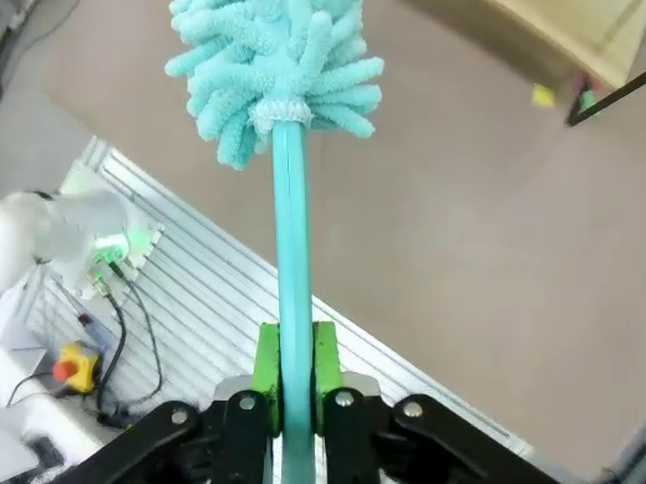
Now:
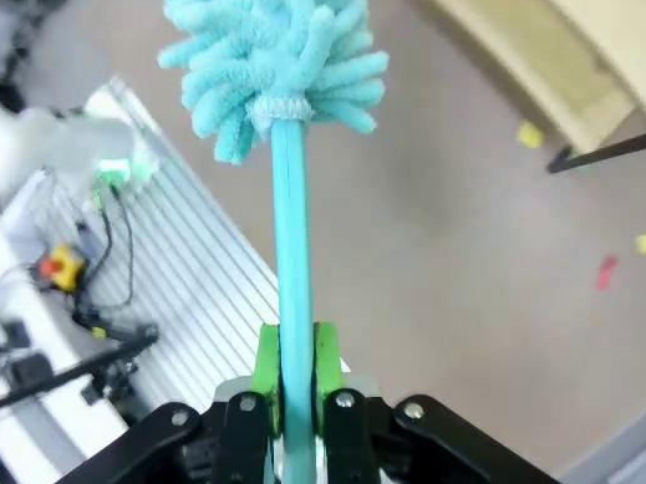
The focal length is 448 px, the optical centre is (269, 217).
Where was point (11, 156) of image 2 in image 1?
[8, 244]
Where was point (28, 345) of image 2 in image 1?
[60, 461]
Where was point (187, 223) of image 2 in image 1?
[206, 284]
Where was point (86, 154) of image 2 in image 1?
[79, 234]
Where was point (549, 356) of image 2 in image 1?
[619, 299]
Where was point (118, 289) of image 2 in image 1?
[144, 377]
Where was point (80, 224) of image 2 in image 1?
[82, 317]
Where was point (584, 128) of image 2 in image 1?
[607, 64]
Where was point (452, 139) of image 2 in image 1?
[475, 119]
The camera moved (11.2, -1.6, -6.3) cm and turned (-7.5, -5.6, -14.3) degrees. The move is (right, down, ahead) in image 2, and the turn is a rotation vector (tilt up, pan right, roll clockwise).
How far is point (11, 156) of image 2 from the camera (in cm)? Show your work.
In image 1: (8, 244)
Lens distortion: too large to triangulate
Depth ~ 57.5 cm
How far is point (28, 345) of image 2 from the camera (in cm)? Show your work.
In image 1: (60, 461)
Lens distortion: too large to triangulate
Depth ~ 92.2 cm
